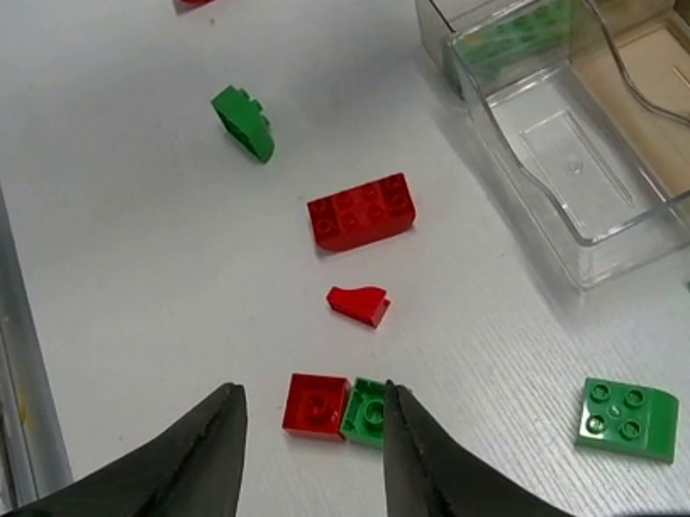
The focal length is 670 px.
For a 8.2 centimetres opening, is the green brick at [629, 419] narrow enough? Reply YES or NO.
YES
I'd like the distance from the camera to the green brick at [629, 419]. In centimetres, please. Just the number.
32.2
